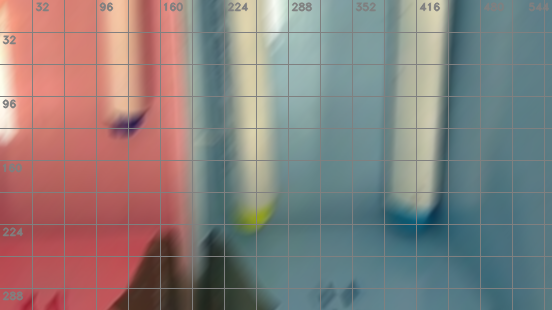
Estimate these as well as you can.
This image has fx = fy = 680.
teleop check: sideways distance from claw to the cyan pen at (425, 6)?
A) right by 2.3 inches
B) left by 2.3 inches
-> A
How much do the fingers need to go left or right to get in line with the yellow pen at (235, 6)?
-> Right by 0.4 inches.
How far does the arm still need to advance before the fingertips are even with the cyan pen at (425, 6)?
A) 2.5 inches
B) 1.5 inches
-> A
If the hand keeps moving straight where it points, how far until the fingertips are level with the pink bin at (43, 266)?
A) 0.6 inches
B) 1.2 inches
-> A
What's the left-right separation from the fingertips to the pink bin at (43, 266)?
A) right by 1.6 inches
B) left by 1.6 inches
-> B
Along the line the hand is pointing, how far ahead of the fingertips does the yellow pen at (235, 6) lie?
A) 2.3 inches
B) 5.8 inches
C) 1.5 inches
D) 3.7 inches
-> A
